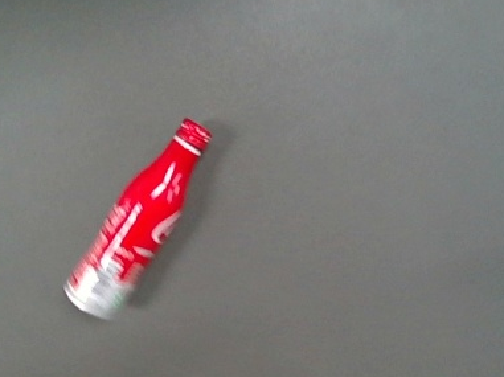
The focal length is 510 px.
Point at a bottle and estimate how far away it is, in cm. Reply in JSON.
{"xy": [144, 216], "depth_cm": 41.6}
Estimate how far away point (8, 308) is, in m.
0.478
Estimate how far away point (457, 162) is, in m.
0.461
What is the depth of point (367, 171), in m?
0.460
